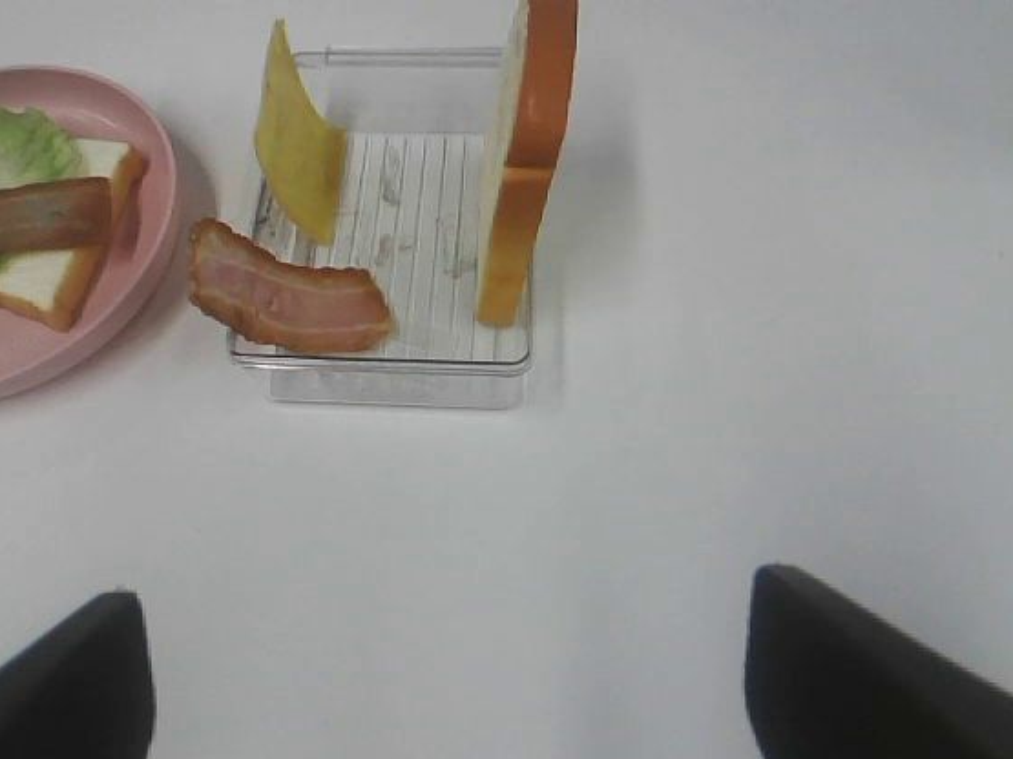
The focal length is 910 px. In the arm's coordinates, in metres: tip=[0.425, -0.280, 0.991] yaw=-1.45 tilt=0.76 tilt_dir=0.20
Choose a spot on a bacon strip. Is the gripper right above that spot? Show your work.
Bacon strip: pixel (298, 309)
Going straight down, the gripper lands at: (468, 734)
Error right in the picture ≈ -0.075 m
Error up in the picture ≈ 0.185 m
Picture right, in the arm's axes = (cos(yaw), sin(yaw)) = (cos(-1.45), sin(-1.45)) = (0.121, -0.993)
Picture up, in the arm's axes = (-sin(yaw), cos(yaw)) = (0.993, 0.121)
Move = error right × picture right + error up × picture up = -0.075 × (0.121, -0.993) + 0.185 × (0.993, 0.121) = (0.175, 0.097) m
Goal = tip + move = (0.425, -0.280) + (0.175, 0.097) = (0.600, -0.183) m
Length of the move = √(0.175² + 0.097²) = 0.200 m
Lined up (within 0.02 m)? 0.200 ≥ 0.02, so no
